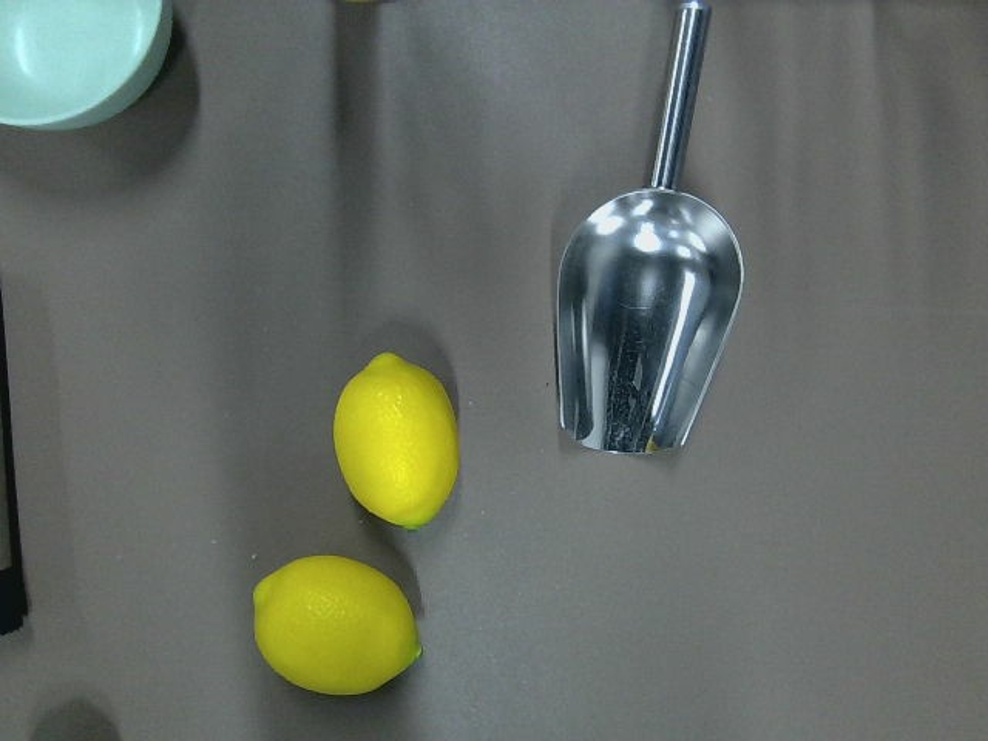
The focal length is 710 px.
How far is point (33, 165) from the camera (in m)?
0.407
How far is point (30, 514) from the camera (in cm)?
41.0
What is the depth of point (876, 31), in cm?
41.4
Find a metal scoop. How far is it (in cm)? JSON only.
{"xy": [650, 270], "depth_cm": 37.9}
